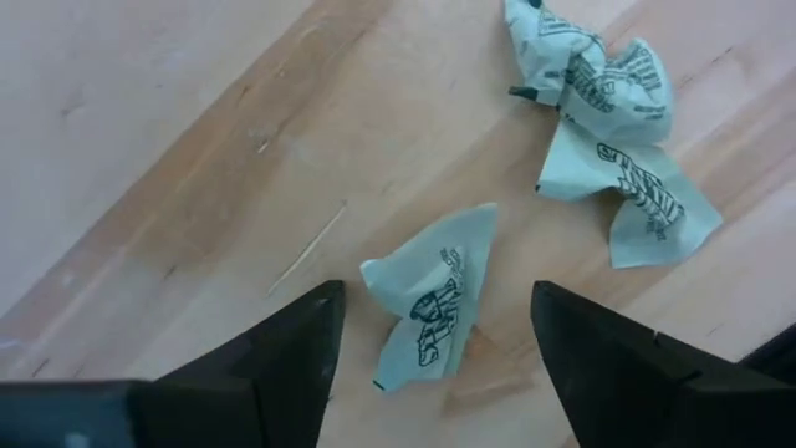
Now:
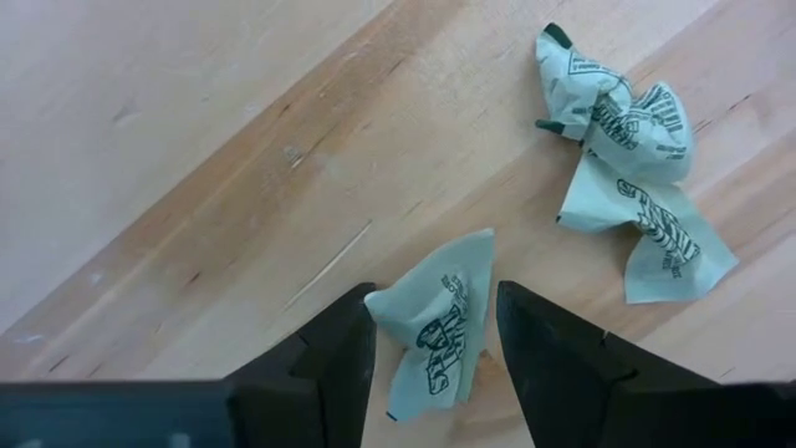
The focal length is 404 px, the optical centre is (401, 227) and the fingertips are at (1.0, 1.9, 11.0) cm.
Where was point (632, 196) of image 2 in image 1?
[613, 160]
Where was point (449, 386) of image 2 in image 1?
[439, 358]
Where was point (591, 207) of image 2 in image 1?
[570, 174]
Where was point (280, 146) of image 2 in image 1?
[244, 130]
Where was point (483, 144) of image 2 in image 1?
[456, 116]
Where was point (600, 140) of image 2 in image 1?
[576, 104]
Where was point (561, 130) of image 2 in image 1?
[535, 95]
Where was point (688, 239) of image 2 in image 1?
[671, 201]
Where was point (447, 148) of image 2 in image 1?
[418, 122]
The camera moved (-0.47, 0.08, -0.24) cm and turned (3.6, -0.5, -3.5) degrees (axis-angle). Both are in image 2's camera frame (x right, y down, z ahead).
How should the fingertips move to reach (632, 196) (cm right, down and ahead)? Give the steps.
Match in image 1: (613, 160)
Lens distortion: small
Corrected for the turn = (613, 160) rotated by (-3.6, 0.5, 3.5) degrees = (619, 199)
Disparity in x = 619 − 632 = -13 px
Pixels from centre = 619 − 401 = 218 px
Depth = (focal length × move right − pixels from centre × move ahead) / disparity = (404 × (-0.47) − 218 × (-0.24)) / (-13) = (-189.88 − (-52.32)) / (-13) = -137.56 / (-13) = 10.6 cm
Right of the camera = (x − centre x) × depth / focal length = (632 − 401) × 10.6 / 404 = 6.1 cm
Down from the camera = (y − centre y) × depth / focal length = (196 − 227) × 10.6 / 404 = -0.8 cm
Offset = (right, down, depth) − fingertips = (6.1, -0.8, 10.6) − (1.0, 1.9, 11.0) = (5.1, -2.7, -0.4) cm
Between the fingers? no
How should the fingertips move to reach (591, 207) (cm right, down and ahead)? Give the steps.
Match in image 1: (570, 174)
Lens distortion: small
Corrected for the turn = (570, 174) rotated by (-3.6, 0.5, 3.5) degrees = (575, 210)
Disparity in x = 575 − 591 = -16 px
Pixels from centre = 575 − 401 = 174 px
Depth = (focal length × move right − pixels from centre × move ahead) / disparity = (404 × (-0.47) − 174 × (-0.24)) / (-16) = (-189.88 − (-41.76)) / (-16) = -148.12 / (-16) = 9.3 cm
Right of the camera = (x − centre x) × depth / focal length = (591 − 401) × 9.3 / 404 = 4.4 cm
Down from the camera = (y − centre y) × depth / focal length = (207 − 227) × 9.3 / 404 = -0.5 cm
Offset = (right, down, depth) − fingertips = (4.4, -0.5, 9.3) − (1.0, 1.9, 11.0) = (3.4, -2.4, -1.7) cm
Between the fingers? no
